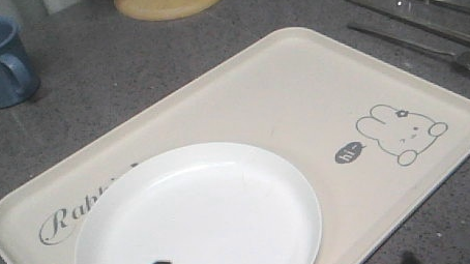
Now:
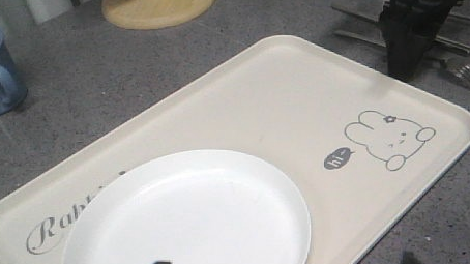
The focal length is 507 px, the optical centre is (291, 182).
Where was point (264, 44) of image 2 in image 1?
[276, 36]
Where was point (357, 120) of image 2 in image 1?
[369, 114]
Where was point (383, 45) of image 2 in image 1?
[396, 37]
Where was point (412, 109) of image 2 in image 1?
[424, 103]
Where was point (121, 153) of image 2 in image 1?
[133, 145]
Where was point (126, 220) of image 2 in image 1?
[138, 211]
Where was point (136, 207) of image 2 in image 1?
[147, 199]
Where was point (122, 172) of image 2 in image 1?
[134, 164]
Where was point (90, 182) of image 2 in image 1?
[102, 174]
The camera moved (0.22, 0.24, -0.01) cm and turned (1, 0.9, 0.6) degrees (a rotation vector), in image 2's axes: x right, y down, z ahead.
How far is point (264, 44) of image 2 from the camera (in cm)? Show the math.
Match in image 1: (276, 36)
Lens distortion: small
Without the rotation = (276, 36) rotated by (-1, -0.9, -0.6) degrees = (267, 46)
Shift in x = 267 − 264 = 3 px, too small to triangulate
Depth ≈ 58.6 cm
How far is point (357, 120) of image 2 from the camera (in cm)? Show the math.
Match in image 1: (369, 114)
Lens distortion: small
Without the rotation = (369, 114) rotated by (-1, -0.9, -0.6) degrees = (360, 122)
Shift in x = 360 − 357 = 3 px, too small to triangulate
Depth ≈ 48.2 cm
